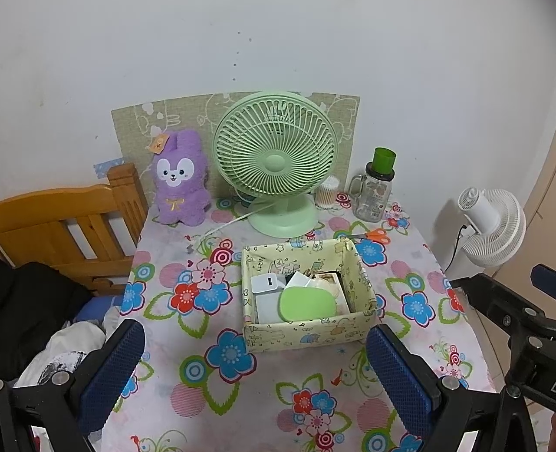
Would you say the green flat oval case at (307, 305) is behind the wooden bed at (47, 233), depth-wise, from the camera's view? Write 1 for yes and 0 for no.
0
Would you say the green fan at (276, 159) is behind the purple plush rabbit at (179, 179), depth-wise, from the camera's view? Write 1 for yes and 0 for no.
0
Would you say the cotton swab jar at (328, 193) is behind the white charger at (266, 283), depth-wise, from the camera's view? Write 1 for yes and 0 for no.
1
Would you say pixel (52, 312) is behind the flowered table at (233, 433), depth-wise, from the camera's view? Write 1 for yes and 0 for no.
1
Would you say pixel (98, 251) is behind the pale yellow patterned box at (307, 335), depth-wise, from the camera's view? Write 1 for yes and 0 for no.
1
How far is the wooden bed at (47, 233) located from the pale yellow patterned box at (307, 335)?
about 0.838 m
